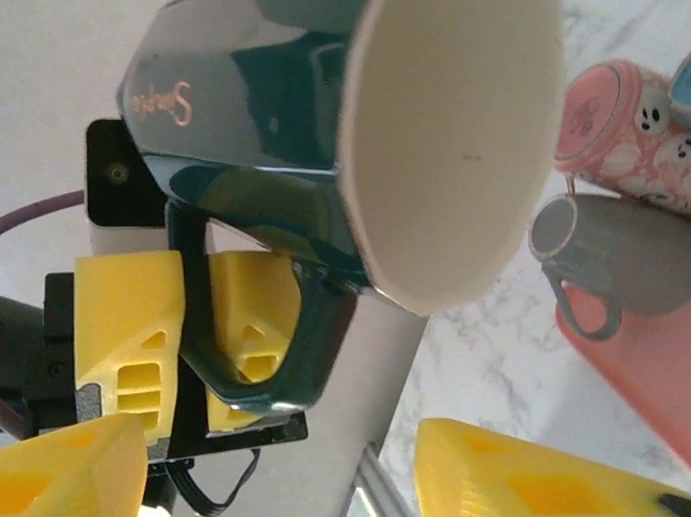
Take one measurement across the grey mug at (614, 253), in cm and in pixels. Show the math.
Physical span ≈ 10.4 cm
Opposite edges: (552, 284), (685, 218)
Span in the image = √((685 - 552)² + (284 - 218)²) = 148 px
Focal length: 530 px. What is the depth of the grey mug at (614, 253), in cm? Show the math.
Depth = focal length · physical span / span in the image = 530 · 10.4 / 148 = 37.2 cm
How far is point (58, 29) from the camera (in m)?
0.712
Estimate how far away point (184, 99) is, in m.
0.124
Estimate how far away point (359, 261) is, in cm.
9.5
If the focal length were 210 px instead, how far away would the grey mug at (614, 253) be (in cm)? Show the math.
Depth = focal length · physical span / span in the image = 210 · 10.4 / 148 = 14.8 cm
